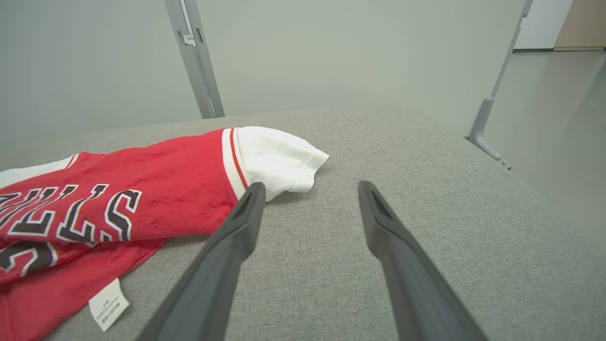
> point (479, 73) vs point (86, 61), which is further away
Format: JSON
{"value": "point (479, 73)"}
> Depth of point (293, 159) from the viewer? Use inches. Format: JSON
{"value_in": 10.4}
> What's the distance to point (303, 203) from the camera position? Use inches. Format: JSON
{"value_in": 9.8}
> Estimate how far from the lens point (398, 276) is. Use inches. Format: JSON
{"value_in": 2.7}
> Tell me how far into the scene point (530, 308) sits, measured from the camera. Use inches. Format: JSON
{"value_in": 6.4}
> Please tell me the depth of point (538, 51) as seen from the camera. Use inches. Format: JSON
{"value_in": 113.8}
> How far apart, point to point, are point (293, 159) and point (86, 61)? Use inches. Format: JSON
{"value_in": 30.0}
